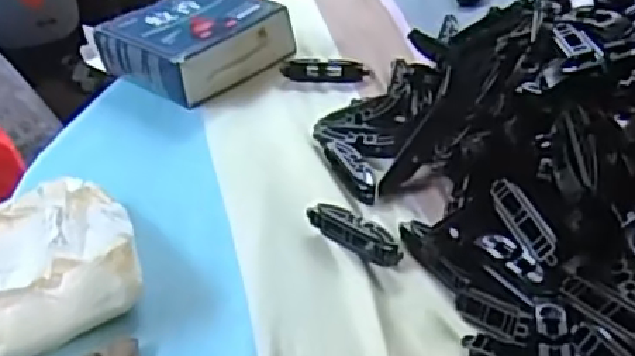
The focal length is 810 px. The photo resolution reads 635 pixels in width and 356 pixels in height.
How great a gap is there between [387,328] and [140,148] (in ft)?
1.058

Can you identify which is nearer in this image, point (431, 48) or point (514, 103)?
point (514, 103)

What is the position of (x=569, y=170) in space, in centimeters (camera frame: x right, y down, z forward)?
(14.8, -0.4, 47.1)

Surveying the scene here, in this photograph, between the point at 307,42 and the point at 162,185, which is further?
the point at 307,42

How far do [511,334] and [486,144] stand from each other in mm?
156

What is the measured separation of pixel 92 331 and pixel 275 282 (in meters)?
0.117

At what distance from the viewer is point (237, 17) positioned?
31.10 inches

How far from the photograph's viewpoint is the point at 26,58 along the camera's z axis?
2458mm

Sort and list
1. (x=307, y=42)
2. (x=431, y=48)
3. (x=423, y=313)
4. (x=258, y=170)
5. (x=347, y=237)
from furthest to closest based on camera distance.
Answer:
1. (x=307, y=42)
2. (x=431, y=48)
3. (x=258, y=170)
4. (x=347, y=237)
5. (x=423, y=313)

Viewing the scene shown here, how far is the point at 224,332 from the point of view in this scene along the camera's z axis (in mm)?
498

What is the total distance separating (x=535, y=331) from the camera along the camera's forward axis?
1.326 ft

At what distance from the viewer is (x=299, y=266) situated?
54.0 centimetres

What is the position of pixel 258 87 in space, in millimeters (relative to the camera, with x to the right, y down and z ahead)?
(-57, -86, 773)

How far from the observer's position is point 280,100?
746 millimetres

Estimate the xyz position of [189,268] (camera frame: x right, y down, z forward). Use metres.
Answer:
(-0.087, 0.061, 0.555)

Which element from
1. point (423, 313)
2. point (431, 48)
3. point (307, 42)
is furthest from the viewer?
point (307, 42)

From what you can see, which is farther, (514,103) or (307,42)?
(307,42)

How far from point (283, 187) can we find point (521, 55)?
0.205 metres

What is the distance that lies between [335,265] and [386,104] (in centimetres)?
17.5

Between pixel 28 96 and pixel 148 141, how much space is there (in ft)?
5.772

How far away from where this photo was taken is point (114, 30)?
0.801 m

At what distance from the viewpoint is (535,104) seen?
21.26 inches

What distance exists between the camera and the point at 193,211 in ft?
2.011
